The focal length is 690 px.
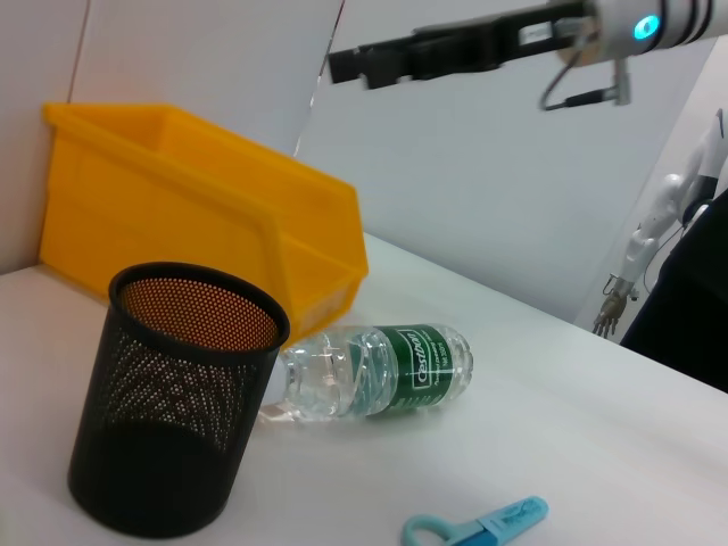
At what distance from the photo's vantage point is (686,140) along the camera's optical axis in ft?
6.845

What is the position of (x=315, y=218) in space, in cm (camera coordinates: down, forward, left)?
(-4.6, 56.1, 3.3)

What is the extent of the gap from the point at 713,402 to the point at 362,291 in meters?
0.386

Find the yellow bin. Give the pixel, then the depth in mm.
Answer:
[204, 193], 439 mm

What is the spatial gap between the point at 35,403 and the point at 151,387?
0.122 metres

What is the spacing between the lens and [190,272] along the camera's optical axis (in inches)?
13.72

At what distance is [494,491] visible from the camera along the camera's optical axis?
0.446 metres

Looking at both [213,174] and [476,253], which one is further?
[476,253]

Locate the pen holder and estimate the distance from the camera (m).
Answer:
(172,411), 0.301 m

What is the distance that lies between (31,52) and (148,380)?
0.846 feet

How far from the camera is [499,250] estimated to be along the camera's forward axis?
33.11 inches

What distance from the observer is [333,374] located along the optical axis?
433 millimetres

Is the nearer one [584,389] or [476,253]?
[584,389]

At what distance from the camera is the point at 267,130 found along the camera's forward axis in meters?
0.780

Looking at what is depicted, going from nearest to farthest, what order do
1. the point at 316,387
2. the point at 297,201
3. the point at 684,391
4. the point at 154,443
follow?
the point at 154,443 → the point at 316,387 → the point at 297,201 → the point at 684,391

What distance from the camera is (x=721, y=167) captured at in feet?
6.305

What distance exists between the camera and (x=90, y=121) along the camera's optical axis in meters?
0.498

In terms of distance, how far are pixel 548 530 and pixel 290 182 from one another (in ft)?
1.043

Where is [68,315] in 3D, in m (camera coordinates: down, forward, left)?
(0.027, 0.468, 0.193)
